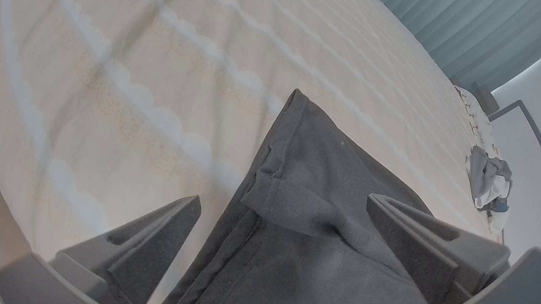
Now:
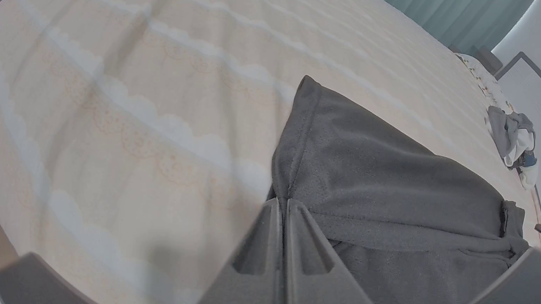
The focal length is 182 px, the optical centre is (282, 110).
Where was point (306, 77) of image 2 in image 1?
[296, 90]
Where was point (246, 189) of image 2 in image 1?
[220, 186]
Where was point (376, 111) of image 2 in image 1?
[354, 134]
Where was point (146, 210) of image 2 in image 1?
[133, 188]
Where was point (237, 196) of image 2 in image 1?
[211, 190]
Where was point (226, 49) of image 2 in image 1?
[228, 51]
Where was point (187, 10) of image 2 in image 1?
[198, 2]
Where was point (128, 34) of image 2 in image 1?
[139, 18]
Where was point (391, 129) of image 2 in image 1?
[363, 155]
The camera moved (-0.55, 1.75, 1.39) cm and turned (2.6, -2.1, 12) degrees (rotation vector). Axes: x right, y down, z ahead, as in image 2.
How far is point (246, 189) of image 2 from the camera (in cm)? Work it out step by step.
Match in image 1: (220, 186)
Lens distortion: too large to triangulate
Estimated depth ≈ 9.5 cm
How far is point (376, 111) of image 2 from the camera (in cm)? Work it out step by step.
Match in image 1: (354, 134)
Lens distortion: too large to triangulate
Estimated depth ≈ 18.0 cm
